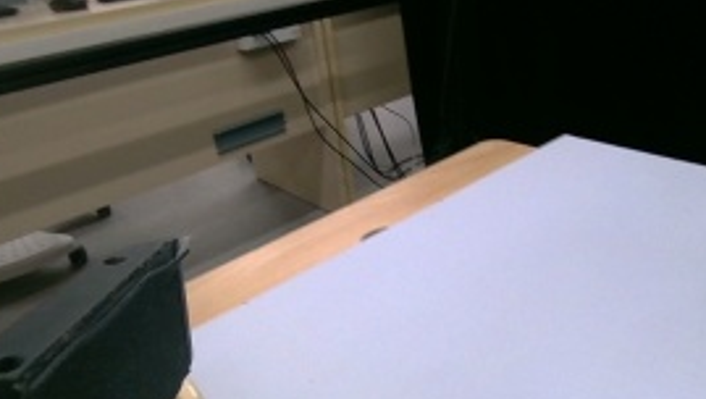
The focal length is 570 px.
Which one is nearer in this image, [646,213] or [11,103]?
[646,213]

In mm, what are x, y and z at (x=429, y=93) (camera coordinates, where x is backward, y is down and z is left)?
(-1559, -289, -210)

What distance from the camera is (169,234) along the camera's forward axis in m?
1.91

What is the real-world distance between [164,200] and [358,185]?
78.4cm

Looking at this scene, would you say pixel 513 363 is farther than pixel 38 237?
No

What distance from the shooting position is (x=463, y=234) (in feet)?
1.49

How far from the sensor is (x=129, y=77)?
1.33 m

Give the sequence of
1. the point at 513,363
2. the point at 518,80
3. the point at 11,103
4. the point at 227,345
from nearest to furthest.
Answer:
the point at 513,363, the point at 227,345, the point at 11,103, the point at 518,80

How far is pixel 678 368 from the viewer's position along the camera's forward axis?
291mm

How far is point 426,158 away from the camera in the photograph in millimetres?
1639

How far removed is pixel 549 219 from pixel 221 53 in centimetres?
116.0

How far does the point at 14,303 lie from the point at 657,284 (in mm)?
1719

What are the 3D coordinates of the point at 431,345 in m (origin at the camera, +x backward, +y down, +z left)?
(-0.342, 0.089, -0.048)

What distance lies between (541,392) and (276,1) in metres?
1.07

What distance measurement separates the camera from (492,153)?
2.124ft

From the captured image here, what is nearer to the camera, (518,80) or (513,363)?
(513,363)

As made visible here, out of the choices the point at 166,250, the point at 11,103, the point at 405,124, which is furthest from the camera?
the point at 405,124

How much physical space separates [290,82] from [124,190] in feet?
1.68

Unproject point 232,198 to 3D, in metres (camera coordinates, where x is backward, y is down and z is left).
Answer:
(-2.113, -0.003, 0.435)

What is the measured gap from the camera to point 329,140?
173.4 centimetres

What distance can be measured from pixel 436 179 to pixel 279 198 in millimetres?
1499

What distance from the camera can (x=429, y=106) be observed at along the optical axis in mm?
1575

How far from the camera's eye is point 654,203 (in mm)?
455
